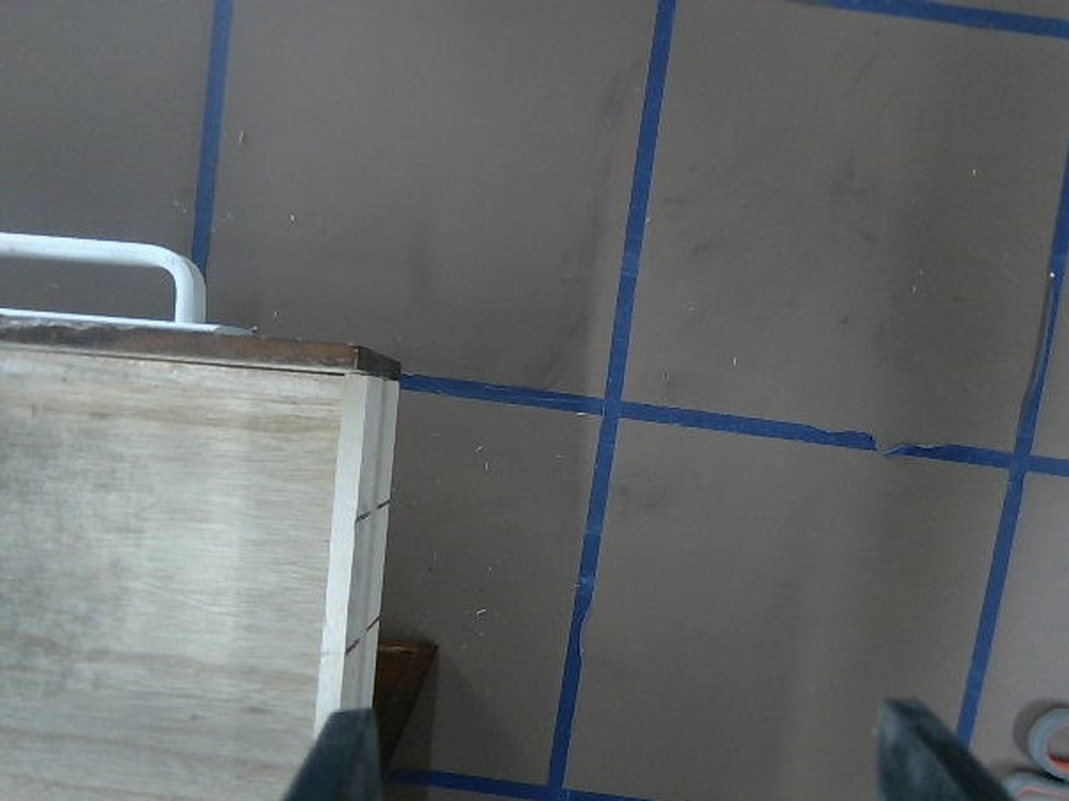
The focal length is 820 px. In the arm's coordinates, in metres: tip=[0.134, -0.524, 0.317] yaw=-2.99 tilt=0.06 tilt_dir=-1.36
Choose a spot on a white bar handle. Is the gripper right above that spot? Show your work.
White bar handle: pixel (27, 247)
Spot straight below the gripper: (588, 502)
Offset right in the image ~ -0.231 m
Offset up in the image ~ 0.129 m
Image right, in the arm's axes = (cos(yaw), sin(yaw)) = (cos(-2.99), sin(-2.99)) = (-0.989, -0.151)
Image up, in the arm's axes = (-sin(yaw), cos(yaw)) = (0.151, -0.989)
Move = offset right * image right + offset up * image up = -0.231 * (-0.989, -0.151) + 0.129 * (0.151, -0.989) = (0.248, -0.093) m
Target = tip + move = (0.134, -0.524) + (0.248, -0.093) = (0.382, -0.617) m
Length of the move = sqrt(0.248**2 + (-0.093)**2) = 0.265 m
Lined up (within 0.02 m)? 0.265 >= 0.02, so no
